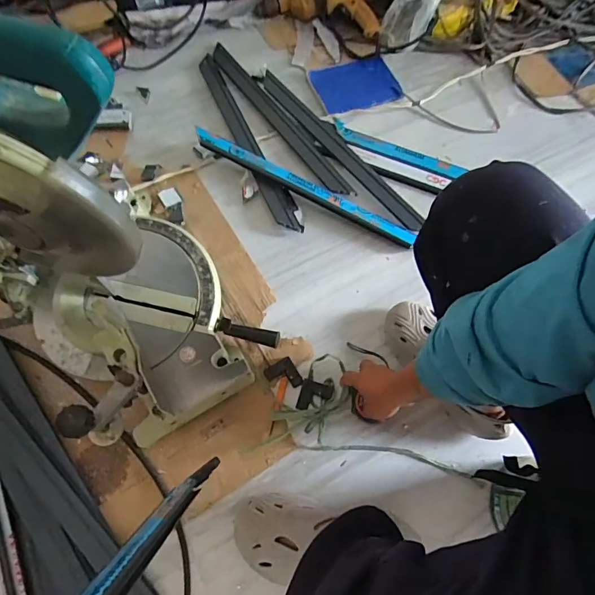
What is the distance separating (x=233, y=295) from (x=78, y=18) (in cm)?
75.6

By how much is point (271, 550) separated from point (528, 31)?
1.392 meters

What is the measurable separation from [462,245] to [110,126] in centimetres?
84.6

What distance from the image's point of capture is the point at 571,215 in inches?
14.93

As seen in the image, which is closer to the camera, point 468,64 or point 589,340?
point 589,340

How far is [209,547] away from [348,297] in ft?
1.594

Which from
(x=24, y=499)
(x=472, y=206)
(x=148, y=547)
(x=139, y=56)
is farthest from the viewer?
(x=139, y=56)

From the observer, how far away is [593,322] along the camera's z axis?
27.9cm

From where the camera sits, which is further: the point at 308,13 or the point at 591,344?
the point at 308,13

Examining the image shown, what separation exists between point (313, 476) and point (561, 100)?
1.102 m

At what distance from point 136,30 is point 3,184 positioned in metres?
0.838

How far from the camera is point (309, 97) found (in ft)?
3.301

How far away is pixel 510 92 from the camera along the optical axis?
106.7 cm

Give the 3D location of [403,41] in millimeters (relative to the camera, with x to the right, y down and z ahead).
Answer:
(274, -662, 1080)

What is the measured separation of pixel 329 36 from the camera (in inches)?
42.76

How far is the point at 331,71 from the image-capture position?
3.441ft

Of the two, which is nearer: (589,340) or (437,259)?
(589,340)

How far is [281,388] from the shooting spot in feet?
2.441

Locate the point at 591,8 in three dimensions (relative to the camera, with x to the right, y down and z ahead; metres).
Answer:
(0.825, -0.809, 1.169)

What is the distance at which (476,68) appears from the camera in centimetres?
108.1

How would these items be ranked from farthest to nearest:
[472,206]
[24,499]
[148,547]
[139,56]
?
[139,56], [24,499], [472,206], [148,547]

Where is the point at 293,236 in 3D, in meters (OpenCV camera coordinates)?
(-0.008, -0.125, 0.858)

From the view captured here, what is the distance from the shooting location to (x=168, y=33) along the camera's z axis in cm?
105.1
